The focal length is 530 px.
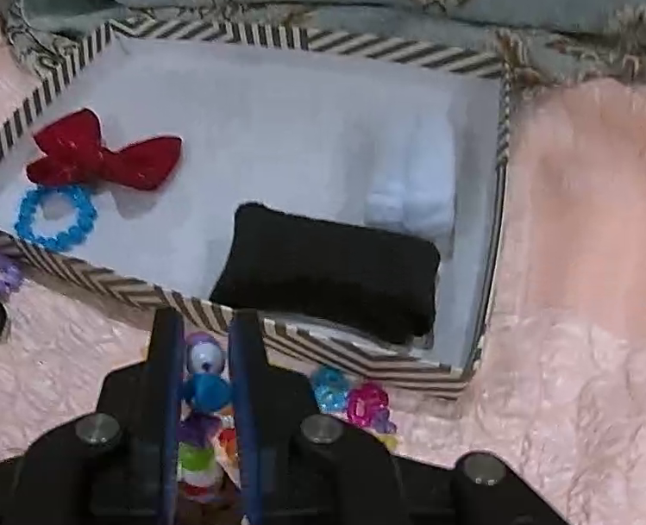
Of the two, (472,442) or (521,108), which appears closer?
(472,442)

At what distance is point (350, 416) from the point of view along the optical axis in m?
0.229

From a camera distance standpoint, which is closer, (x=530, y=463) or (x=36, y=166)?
(x=530, y=463)

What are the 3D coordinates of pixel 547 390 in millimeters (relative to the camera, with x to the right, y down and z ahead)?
(109, 62, 232)

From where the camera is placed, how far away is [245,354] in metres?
0.106

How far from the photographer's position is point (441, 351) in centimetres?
24.6

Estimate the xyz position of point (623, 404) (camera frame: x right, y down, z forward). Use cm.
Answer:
(14.9, 7.2, 22.2)

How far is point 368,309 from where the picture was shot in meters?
0.240

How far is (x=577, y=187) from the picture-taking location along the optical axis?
300 mm

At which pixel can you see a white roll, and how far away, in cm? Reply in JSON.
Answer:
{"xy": [416, 168], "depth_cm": 27.1}

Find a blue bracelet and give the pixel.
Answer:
(53, 215)

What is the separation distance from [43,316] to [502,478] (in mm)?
262

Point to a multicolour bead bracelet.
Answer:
(204,394)

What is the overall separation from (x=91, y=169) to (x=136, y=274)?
3.21 inches

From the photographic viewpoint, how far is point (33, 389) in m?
0.236

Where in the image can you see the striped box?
[493,203]

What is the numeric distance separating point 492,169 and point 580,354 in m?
0.119

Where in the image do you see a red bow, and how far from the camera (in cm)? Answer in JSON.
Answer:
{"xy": [109, 155], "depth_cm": 31.2}

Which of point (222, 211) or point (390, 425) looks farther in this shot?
point (222, 211)

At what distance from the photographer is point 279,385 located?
0.319 feet

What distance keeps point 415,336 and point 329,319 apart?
0.135ft

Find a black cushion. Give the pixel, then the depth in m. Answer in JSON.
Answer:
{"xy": [329, 273], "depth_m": 0.244}

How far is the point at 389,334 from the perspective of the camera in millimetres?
240
